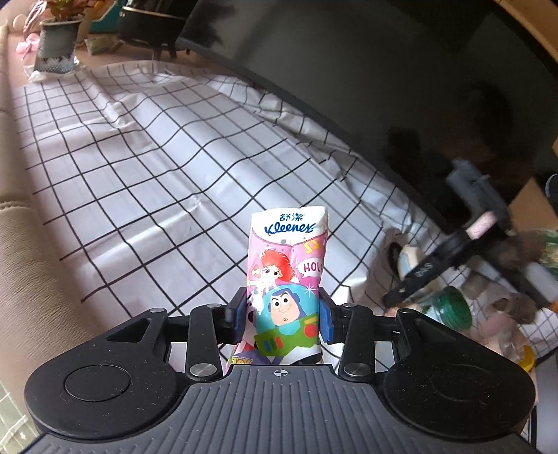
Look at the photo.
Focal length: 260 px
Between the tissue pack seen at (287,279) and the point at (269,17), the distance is 0.48 m.
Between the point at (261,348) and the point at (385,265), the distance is 0.31 m.
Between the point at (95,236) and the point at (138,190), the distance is 0.08 m.
